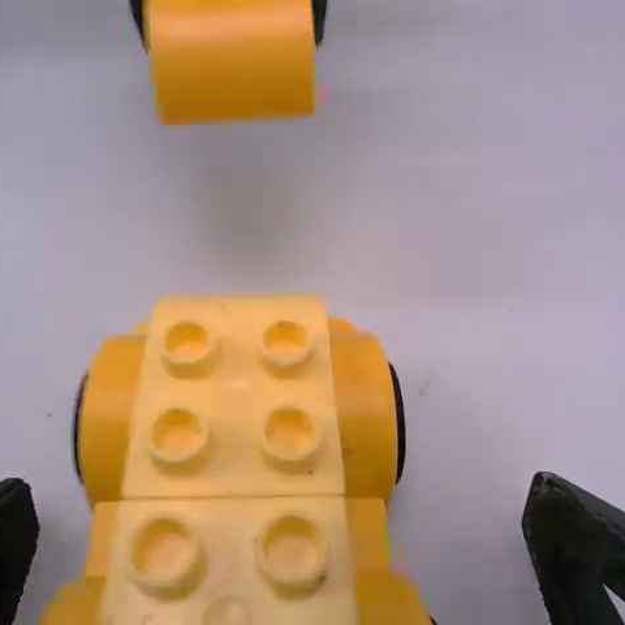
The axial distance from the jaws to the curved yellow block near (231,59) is 45 mm.
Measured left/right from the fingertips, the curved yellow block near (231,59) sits 10 mm to the left.
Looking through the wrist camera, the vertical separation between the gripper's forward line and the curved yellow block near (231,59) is 75 mm up.
